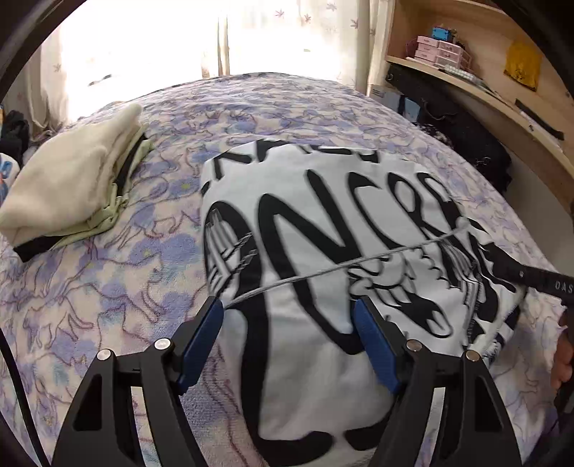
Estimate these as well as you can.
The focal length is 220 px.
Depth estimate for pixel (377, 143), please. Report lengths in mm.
Approximately 415 millimetres.
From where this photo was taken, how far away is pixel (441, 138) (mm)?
Approximately 726 millimetres.
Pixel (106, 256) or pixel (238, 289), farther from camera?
Pixel (106, 256).
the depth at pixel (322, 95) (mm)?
Approximately 613 millimetres.
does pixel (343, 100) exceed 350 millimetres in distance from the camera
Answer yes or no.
Yes.
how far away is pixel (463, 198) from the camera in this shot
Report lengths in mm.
Approximately 330 millimetres.
